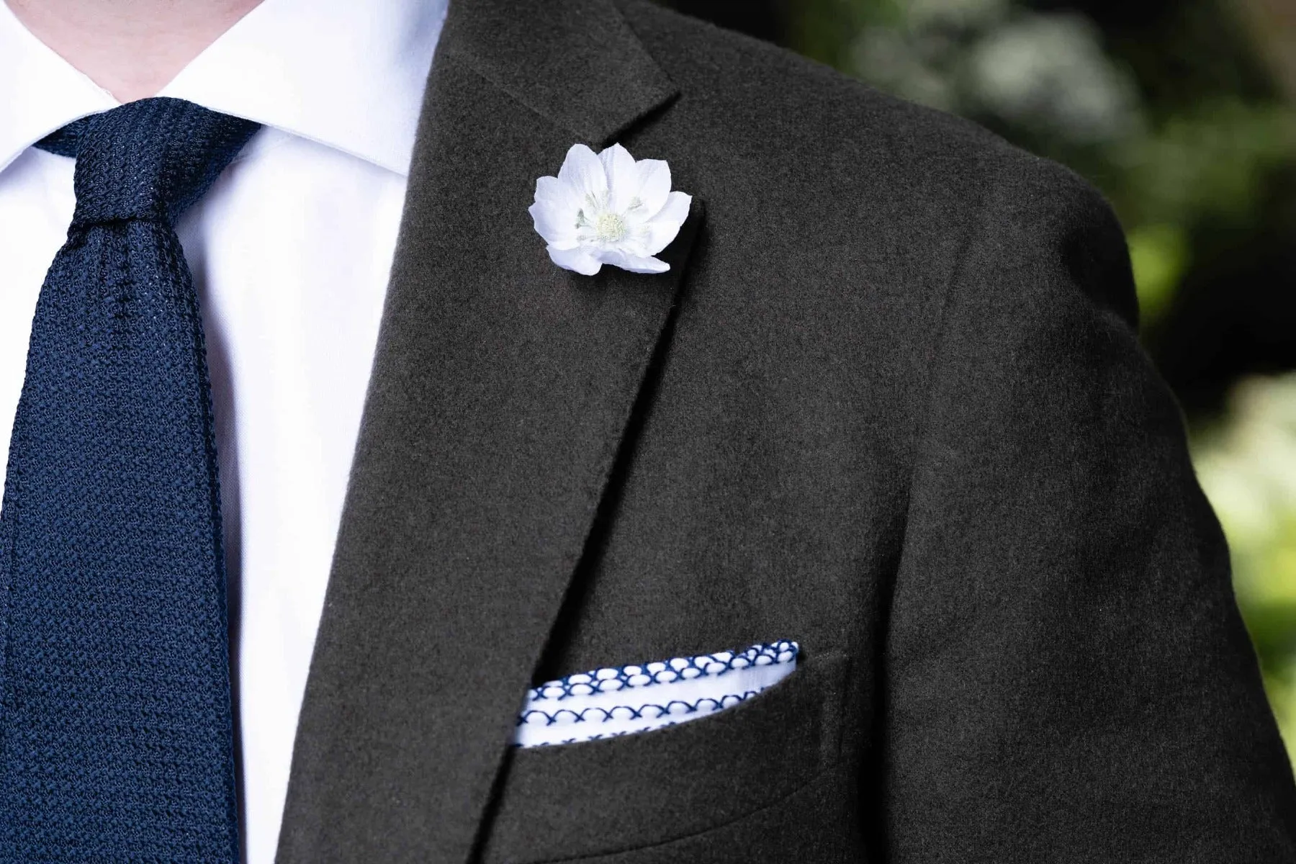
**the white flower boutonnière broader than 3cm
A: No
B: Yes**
B

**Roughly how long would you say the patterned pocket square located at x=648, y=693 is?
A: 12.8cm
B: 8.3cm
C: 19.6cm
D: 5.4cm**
B

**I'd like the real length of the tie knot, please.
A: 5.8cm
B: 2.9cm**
A

